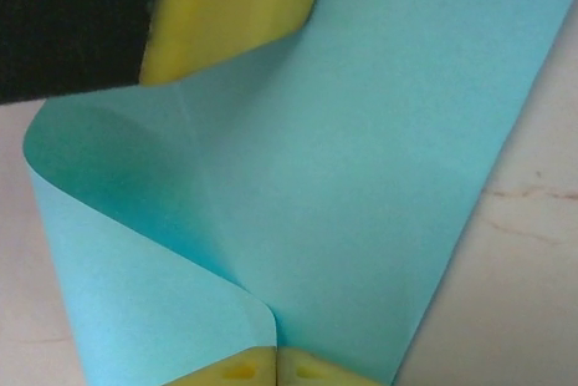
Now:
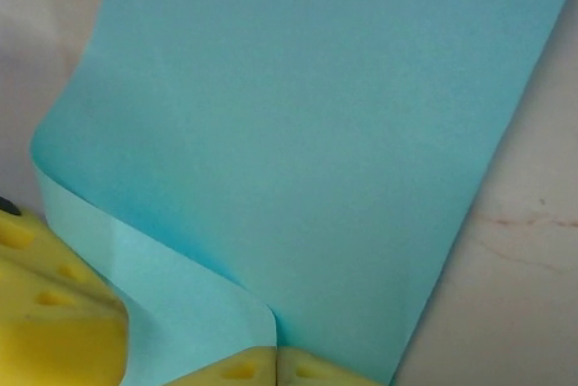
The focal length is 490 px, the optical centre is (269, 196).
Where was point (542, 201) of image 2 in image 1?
[539, 173]
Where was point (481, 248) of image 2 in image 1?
[477, 220]
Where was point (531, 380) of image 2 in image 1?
[521, 350]
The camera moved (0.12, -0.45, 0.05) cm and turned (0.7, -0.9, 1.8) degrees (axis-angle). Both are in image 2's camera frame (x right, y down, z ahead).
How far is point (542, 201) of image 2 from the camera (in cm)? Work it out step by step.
Same point in image 1: (539, 173)
Lens distortion: small
Without the rotation = (539, 173) rotated by (-0.7, 0.9, -1.8) degrees = (548, 170)
Disparity in y = 170 - 201 = -31 px
Pixels from centre = 170 - 196 = -26 px
Depth = (focal length × move down - pixels from centre × move ahead) / disparity = (490 × (-0.45) - (-26) × 0.05) / (-31) = (-220.5 - (-1.3)) / (-31) = -219.2 / (-31) = 7.1 cm
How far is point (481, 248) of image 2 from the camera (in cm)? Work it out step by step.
Same point in image 1: (477, 220)
Lens distortion: small
Without the rotation = (477, 220) rotated by (-0.7, 0.9, -1.8) degrees = (487, 219)
Disparity in y = 219 - 248 = -29 px
Pixels from centre = 219 - 196 = 23 px
Depth = (focal length × move down - pixels from centre × move ahead) / disparity = (490 × (-0.45) - 23 × 0.05) / (-29) = (-220.5 - 1.15) / (-29) = -221.65 / (-29) = 7.6 cm
